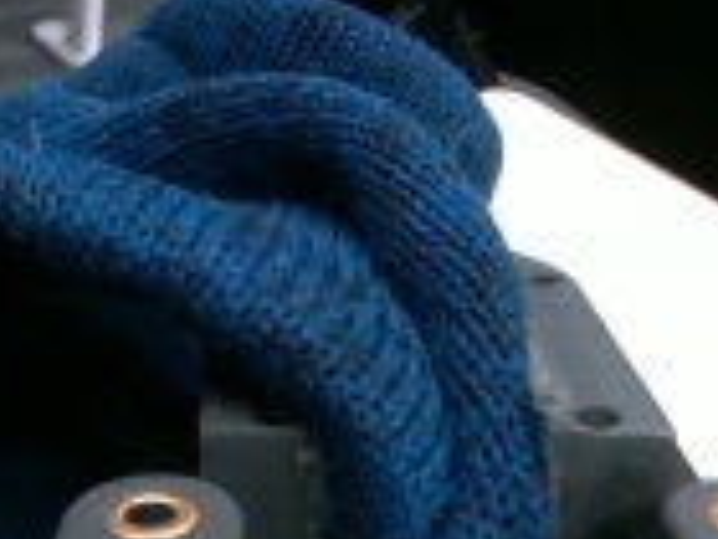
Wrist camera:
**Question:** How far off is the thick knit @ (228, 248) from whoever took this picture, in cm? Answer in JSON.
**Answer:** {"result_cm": 8.8}

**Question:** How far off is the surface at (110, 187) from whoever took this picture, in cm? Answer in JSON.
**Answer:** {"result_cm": 8.9}

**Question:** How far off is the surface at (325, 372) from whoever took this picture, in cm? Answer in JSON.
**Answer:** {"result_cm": 8.5}

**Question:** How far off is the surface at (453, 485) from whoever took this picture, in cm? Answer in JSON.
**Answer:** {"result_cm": 8.6}

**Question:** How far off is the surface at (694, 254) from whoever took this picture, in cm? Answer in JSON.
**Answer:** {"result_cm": 69.1}

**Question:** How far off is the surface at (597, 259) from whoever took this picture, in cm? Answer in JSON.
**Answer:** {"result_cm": 66.8}

